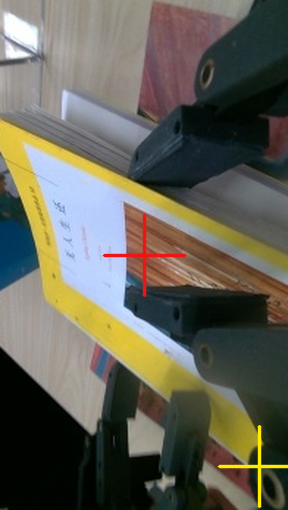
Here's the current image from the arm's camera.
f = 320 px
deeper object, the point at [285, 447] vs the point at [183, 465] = point at [183, 465]
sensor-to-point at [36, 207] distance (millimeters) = 162
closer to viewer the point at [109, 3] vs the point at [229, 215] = point at [229, 215]
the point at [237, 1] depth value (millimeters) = 151
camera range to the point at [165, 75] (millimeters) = 126
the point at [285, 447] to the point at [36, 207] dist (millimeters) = 145
